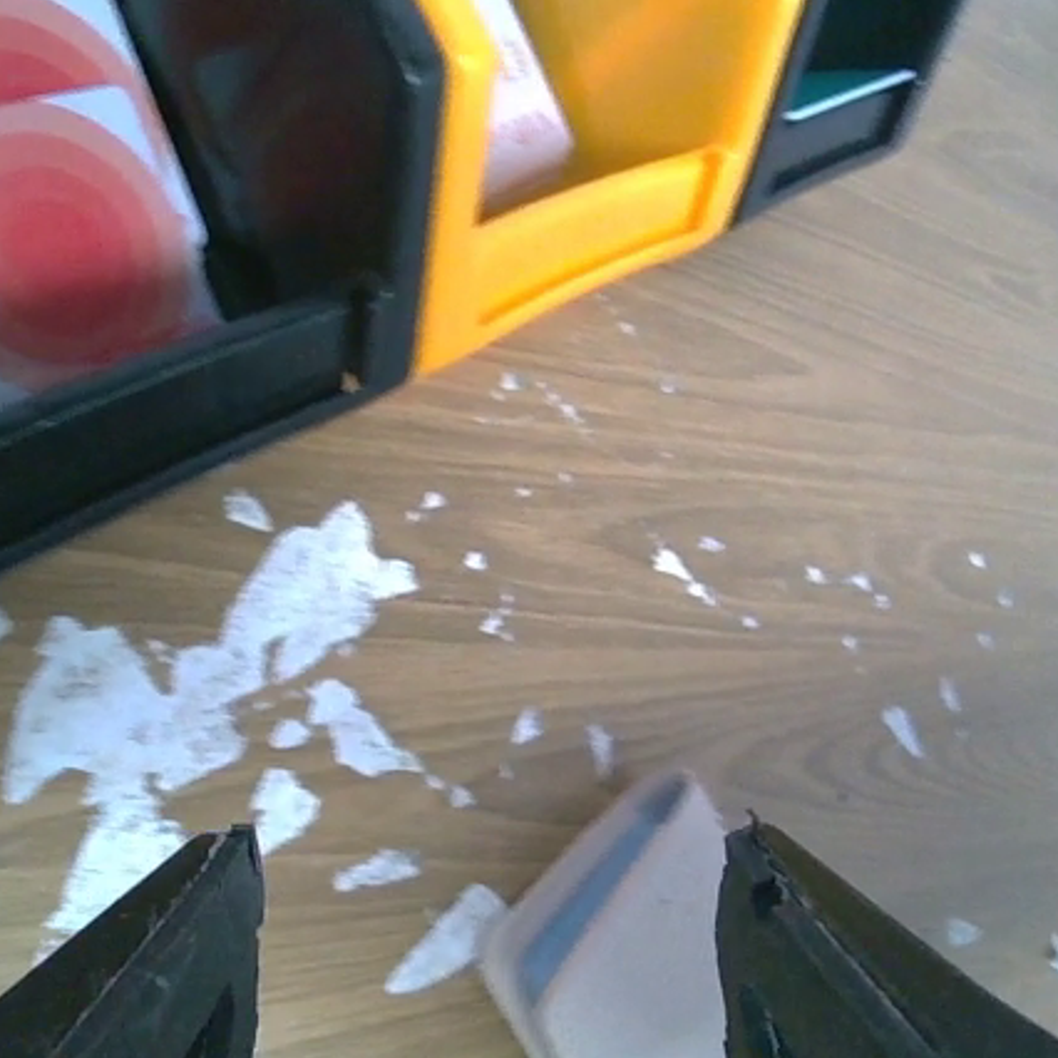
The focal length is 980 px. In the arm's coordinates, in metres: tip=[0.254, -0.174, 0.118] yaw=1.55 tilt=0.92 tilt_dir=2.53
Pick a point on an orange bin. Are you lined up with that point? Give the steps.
Orange bin: at (659, 33)
Spot straight below the gripper: (142, 859)
Gap right in the picture: about 0.096 m
Gap up in the picture: about 0.197 m
Picture right, in the arm's axes = (cos(yaw), sin(yaw)) = (cos(1.55), sin(1.55)) = (0.021, 1.000)
Picture up, in the arm's axes = (-sin(yaw), cos(yaw)) = (-1.000, 0.021)
Move = gap right * picture right + gap up * picture up = 0.096 * (0.021, 1.000) + 0.197 * (-1.000, 0.021) = (-0.195, 0.100) m
Goal = tip + move = (0.254, -0.174) + (-0.195, 0.100) = (0.059, -0.074) m
Length of the move = sqrt((-0.195)^2 + 0.100^2) = 0.219 m
Lined up (within 0.02 m)? 0.219 >= 0.02, so no
